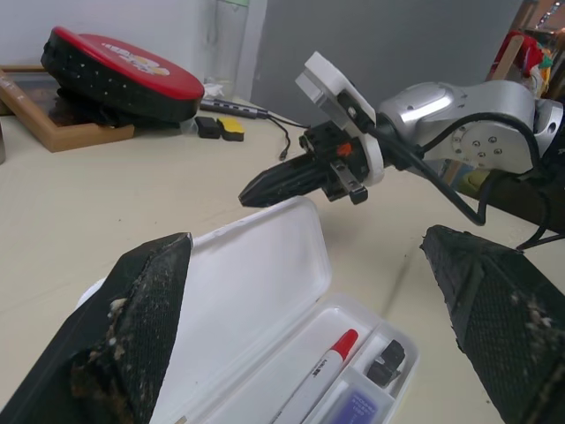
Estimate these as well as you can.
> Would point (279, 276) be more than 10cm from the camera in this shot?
yes
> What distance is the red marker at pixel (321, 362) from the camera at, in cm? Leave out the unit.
26.9
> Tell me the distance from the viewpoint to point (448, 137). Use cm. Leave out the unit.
28.9
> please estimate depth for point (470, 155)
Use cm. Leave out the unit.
29.1
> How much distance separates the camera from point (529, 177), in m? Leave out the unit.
0.282
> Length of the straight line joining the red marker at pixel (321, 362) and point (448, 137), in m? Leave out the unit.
0.210
